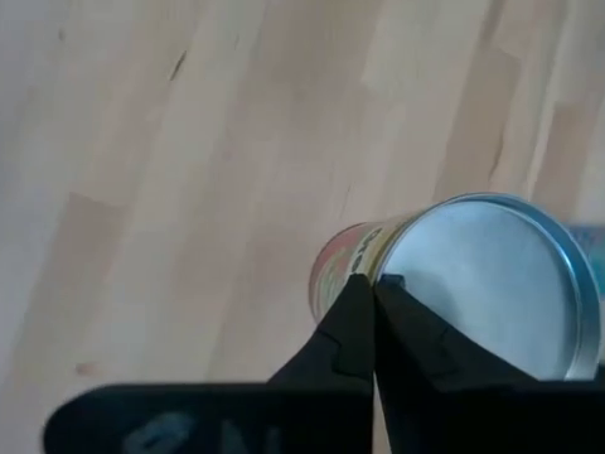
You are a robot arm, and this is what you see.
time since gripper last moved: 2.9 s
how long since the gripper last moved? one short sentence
The gripper last moved 2.9 s ago.
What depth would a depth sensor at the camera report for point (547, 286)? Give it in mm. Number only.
131
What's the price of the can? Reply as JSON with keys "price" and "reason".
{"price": null, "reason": "can't tell the price from the photo"}
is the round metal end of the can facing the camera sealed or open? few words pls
Sealed shut
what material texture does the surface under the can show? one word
Woodgrain
